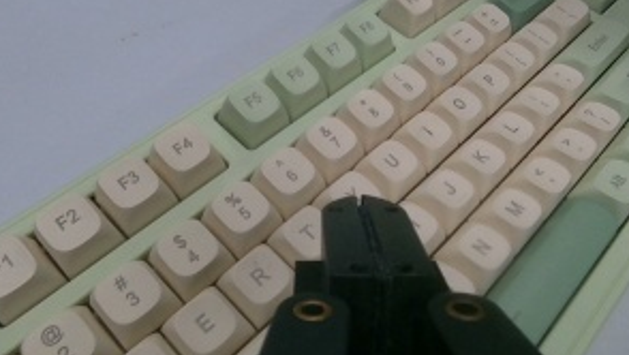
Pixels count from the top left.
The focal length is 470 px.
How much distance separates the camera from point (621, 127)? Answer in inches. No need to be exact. Point (621, 127) sits about 7 in away.
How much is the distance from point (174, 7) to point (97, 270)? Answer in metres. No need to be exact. The distance is about 0.17 m.
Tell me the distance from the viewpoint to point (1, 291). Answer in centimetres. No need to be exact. It's 11 cm away.
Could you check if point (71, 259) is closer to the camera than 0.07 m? No
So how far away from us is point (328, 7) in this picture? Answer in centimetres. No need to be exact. Depth: 25 cm.
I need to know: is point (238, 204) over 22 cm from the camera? No
